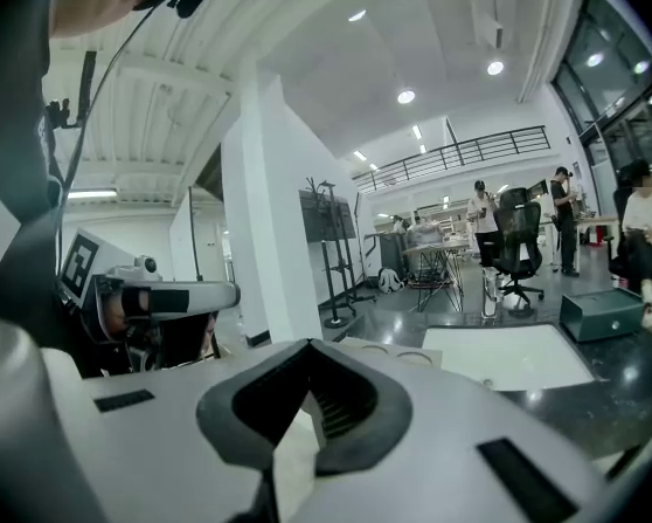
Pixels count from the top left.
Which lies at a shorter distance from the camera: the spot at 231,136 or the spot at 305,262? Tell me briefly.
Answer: The spot at 305,262, it seems.
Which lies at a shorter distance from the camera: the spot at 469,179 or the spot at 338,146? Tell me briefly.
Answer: The spot at 469,179, it seems.
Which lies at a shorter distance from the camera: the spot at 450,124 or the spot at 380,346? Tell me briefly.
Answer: The spot at 380,346, it seems.
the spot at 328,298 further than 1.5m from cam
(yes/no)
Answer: yes
